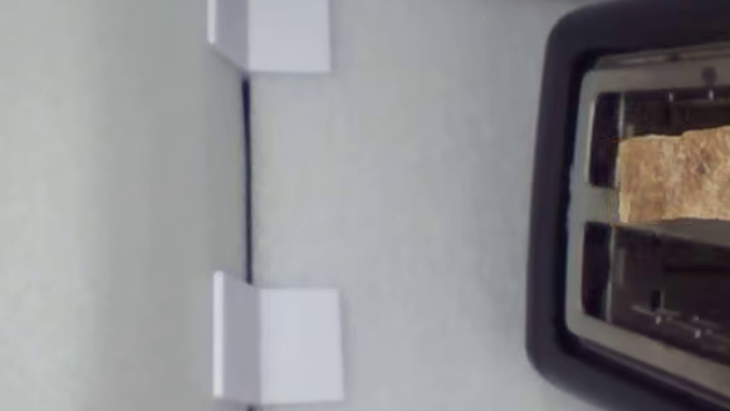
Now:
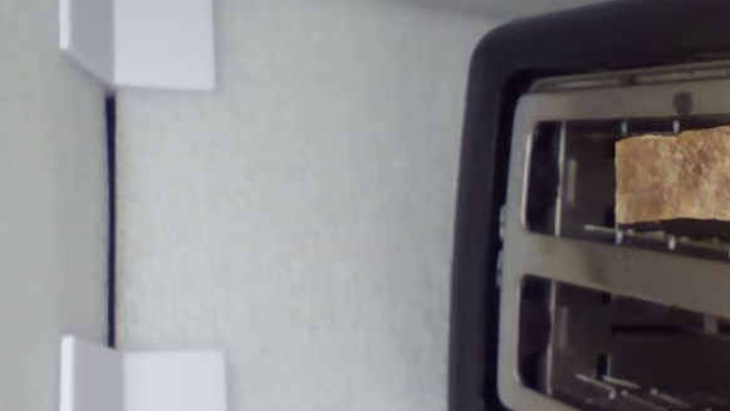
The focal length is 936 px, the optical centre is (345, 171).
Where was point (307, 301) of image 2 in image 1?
[409, 248]
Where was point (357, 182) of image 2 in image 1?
[452, 149]
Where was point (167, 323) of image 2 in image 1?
[294, 266]
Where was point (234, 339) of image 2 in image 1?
[348, 279]
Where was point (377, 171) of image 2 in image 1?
[469, 139]
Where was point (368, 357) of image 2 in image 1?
[461, 296]
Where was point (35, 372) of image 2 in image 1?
[194, 299]
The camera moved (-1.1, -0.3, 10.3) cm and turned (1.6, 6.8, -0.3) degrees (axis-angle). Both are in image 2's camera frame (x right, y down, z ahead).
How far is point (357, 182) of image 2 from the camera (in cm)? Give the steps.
Same point in image 1: (452, 149)
Lens distortion: small
With the camera's turn undone = (452, 149) rotated by (-1.6, -6.8, 0.3) degrees = (340, 175)
Shift in x = 340 − 357 = -17 px
Pixels from centre = 340 − 345 = -5 px
Depth = (focal length × move right − pixels from centre × move ahead) ÷ shift = (936 × (-1.1) − (-5) × 10.3) ÷ (-17) = (-1029.6 − (-51.5)) ÷ (-17) = -978.1 ÷ (-17) = 57.5 cm
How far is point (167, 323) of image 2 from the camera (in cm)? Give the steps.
Same point in image 1: (294, 266)
Lens distortion: small
With the camera's turn undone = (294, 266) rotated by (-1.6, -6.8, 0.3) degrees = (180, 293)
Shift in y = 293 − 323 = -30 px
Pixels from centre = 293 − 171 = 122 px
Depth = (focal length × move down − pixels from centre × move ahead) ÷ shift = (936 × (-0.3) − 122 × 10.3) ÷ (-30) = (-280.8 − 1256.6) ÷ (-30) = -1537.4 ÷ (-30) = 51.2 cm
